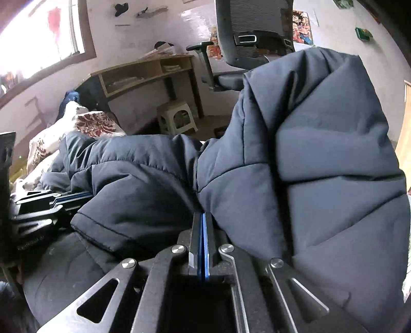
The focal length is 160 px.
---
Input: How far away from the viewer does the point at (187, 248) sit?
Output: approx. 0.3 feet
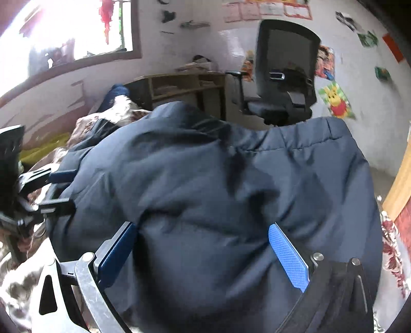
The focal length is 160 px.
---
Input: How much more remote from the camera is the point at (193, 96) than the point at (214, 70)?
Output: approx. 0.8 feet
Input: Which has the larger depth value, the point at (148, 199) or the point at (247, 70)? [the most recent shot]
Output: the point at (247, 70)
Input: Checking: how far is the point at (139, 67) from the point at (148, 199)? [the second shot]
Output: approx. 4.3 feet
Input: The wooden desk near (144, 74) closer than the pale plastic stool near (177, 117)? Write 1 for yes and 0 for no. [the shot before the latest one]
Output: 1
